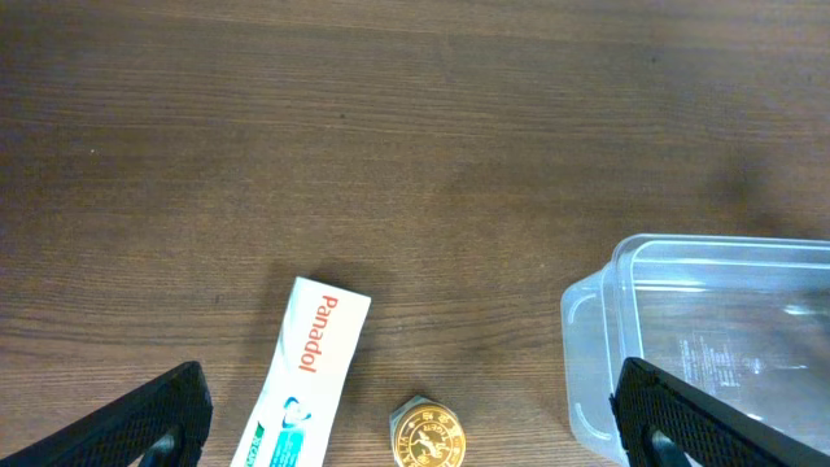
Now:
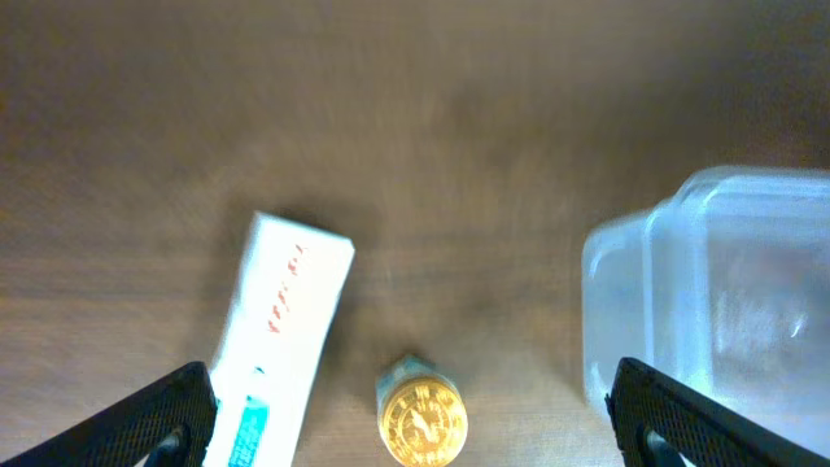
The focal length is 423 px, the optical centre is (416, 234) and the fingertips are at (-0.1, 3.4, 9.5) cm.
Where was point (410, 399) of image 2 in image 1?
[417, 420]
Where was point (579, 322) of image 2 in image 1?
[561, 364]
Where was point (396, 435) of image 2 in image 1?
[406, 451]
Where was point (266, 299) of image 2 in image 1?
[299, 341]
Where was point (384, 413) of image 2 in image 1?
[396, 435]
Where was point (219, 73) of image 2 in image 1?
[267, 169]
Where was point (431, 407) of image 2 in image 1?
[434, 427]
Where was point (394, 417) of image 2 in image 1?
[404, 435]
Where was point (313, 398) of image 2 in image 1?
[336, 426]
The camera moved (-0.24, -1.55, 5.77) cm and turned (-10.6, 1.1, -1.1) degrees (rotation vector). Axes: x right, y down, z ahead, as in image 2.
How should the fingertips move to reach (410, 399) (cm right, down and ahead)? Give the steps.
Match in image 1: (417, 420)
Lens distortion: small
Without the rotation = (417, 420) rotated by (10.6, -1.1, 1.1) degrees = (406, 333)
Disparity in y = 333 - 399 = -66 px
Pixels from centre = 333 - 234 = 99 px
Depth = (focal length * move down - pixels from centre * move ahead) / disparity = (423 * (-1.55) - 99 * 5.77) / (-66) = (-655.65 - 571.23) / (-66) = -1226.88 / (-66) = 18.6 cm
Right of the camera = (x - centre x) * depth / focal length = (410 - 416) * 18.6 / 423 = -0.3 cm
Down from the camera = (y - centre y) * depth / focal length = (399 - 234) * 18.6 / 423 = 7.3 cm
From the fingertips = (right, down, depth) - fingertips = (-0.3, 7.3, 18.6) - (-0.1, 3.4, 9.5) = (-0.2, 3.9, 9.1) cm
Between the fingers? no
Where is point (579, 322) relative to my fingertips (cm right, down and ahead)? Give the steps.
Match in image 1: (561, 364)
Lens distortion: small
Without the rotation = (561, 364) rotated by (10.6, -1.1, 1.1) degrees = (545, 284)
Disparity in y = 284 - 322 = -38 px
Pixels from centre = 284 - 234 = 50 px
Depth = (focal length * move down - pixels from centre * move ahead) / disparity = (423 * (-1.55) - 50 * 5.77) / (-38) = (-655.65 - 288.5) / (-38) = -944.15 / (-38) = 24.8 cm
Right of the camera = (x - centre x) * depth / focal length = (579 - 416) * 24.8 / 423 = 9.6 cm
Down from the camera = (y - centre y) * depth / focal length = (322 - 234) * 24.8 / 423 = 5.2 cm
From the fingertips = (right, down, depth) - fingertips = (9.6, 5.2, 24.8) - (-0.1, 3.4, 9.5) = (9.7, 1.8, 15.3) cm
Between the fingers? no
